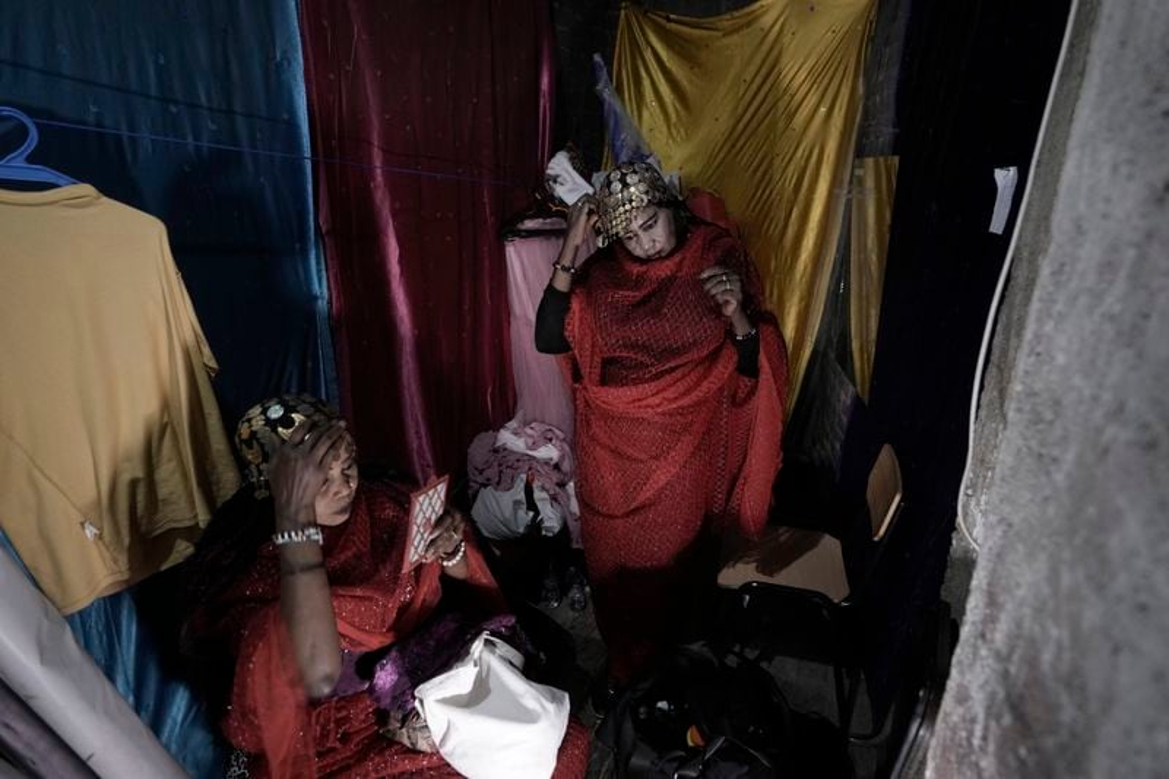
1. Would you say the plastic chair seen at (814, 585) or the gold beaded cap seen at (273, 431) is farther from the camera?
the plastic chair
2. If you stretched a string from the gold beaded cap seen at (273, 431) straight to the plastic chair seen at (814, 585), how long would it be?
4.7 feet
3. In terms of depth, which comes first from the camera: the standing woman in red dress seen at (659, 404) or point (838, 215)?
the standing woman in red dress seen at (659, 404)
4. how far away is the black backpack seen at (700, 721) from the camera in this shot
5.1 feet
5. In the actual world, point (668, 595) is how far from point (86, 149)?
5.9 feet
